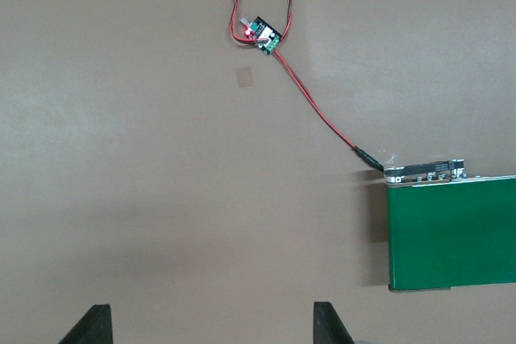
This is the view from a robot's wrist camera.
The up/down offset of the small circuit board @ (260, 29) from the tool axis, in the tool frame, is 25.7 centimetres up.
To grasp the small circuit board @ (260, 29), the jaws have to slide right.
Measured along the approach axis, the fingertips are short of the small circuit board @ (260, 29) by 36.6 centimetres.
